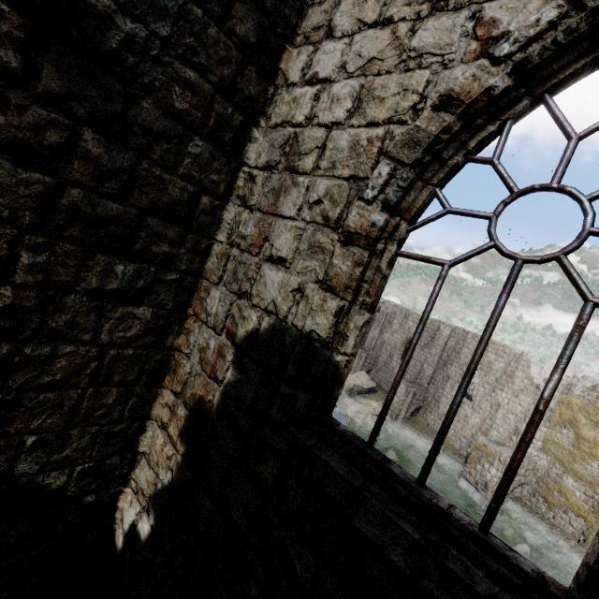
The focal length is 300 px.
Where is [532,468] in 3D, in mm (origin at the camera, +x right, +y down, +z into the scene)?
(15798, 11475, 20344)

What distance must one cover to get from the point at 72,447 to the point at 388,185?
358 centimetres

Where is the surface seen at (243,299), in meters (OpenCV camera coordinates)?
(-0.52, 0.00, 2.79)

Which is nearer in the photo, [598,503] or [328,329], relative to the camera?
[328,329]

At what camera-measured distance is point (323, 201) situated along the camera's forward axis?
7.95ft

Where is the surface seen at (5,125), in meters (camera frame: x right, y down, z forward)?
(-1.81, -1.07, 1.84)

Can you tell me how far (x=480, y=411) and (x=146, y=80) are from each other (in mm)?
29773

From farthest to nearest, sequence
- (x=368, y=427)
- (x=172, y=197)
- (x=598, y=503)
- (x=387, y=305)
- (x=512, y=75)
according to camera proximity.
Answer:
(x=387, y=305), (x=368, y=427), (x=598, y=503), (x=172, y=197), (x=512, y=75)

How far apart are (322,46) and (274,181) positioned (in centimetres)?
129

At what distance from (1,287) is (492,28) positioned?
11.9 ft

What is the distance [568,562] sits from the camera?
1612 cm

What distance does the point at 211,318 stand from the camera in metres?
3.03

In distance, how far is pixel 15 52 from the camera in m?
1.77

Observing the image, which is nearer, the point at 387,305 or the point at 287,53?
the point at 287,53

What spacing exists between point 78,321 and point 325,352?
2.05m

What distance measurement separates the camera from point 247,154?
306cm

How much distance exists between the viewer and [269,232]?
274cm

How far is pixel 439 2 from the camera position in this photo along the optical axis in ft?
6.92

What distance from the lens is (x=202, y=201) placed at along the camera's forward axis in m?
2.91

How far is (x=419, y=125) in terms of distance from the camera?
77.7 inches

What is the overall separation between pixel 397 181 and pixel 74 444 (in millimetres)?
3591

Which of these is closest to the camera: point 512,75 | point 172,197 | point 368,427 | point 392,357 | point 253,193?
point 512,75

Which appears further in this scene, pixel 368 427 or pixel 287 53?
pixel 368 427
